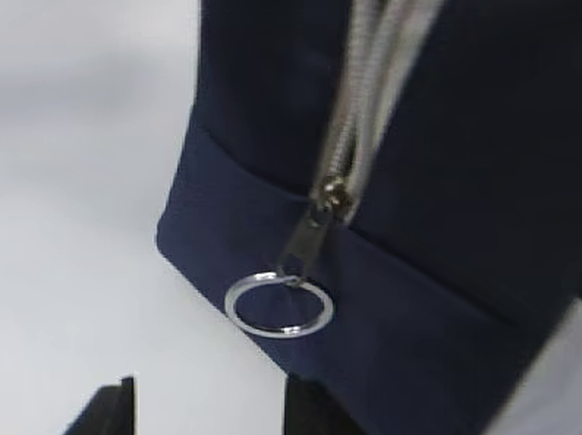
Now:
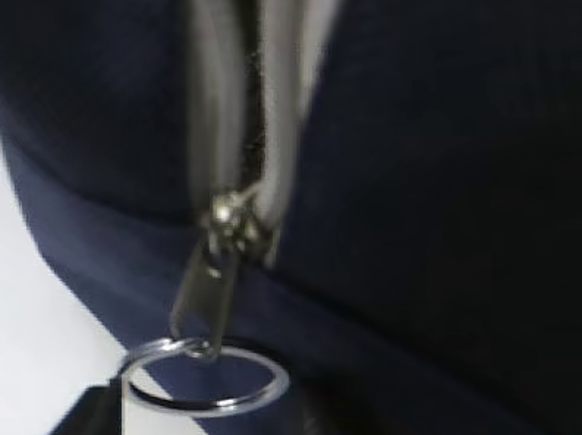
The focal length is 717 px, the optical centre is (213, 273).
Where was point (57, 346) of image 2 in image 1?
[160, 356]
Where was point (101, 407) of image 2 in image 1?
on the gripper
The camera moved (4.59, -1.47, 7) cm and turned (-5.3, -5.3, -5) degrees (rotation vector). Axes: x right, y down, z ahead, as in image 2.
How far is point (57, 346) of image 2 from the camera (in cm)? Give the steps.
Same point in image 1: (160, 356)
Lens distortion: small
With the camera's turn undone = (160, 356) rotated by (5.3, 5.3, 5) degrees = (222, 287)
Shift in x = 222 - 57 = 165 px
Pixels from centre = 222 - 213 = 9 px
Depth = (focal length · move right - pixels from centre · move ahead) / shift = (717 · 4.59 - 9 · 7) / 165 = (3291.03 - 63) / 165 = 3228.03 / 165 = 19.6 cm
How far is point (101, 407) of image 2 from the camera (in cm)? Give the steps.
Same point in image 1: it moves with the camera, so can't triangulate
Depth by eye ≈ 10.3 cm
